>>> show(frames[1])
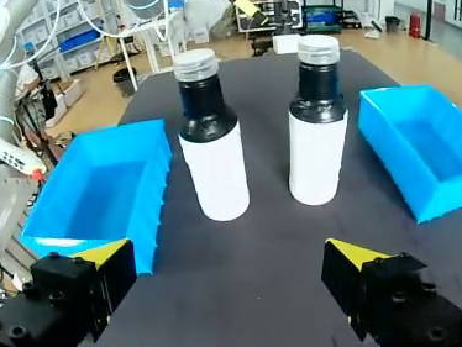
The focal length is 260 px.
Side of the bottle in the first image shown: right.
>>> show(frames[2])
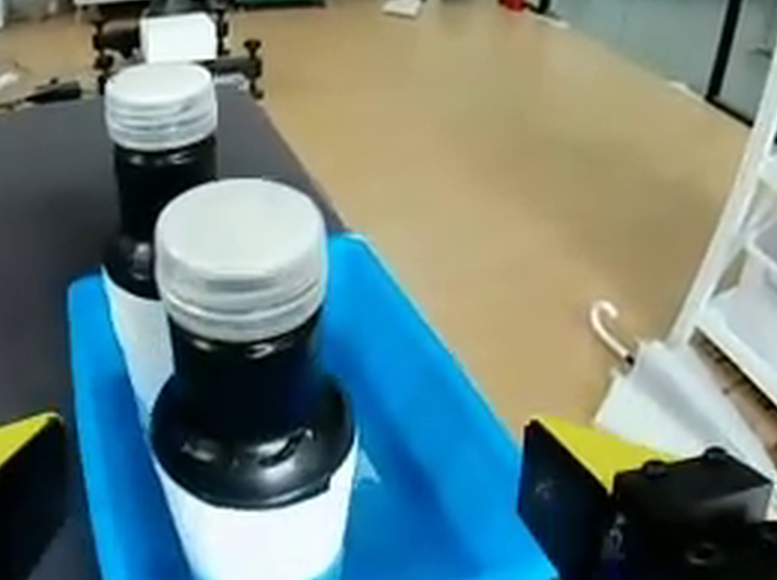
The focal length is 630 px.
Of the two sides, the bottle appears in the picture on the left.
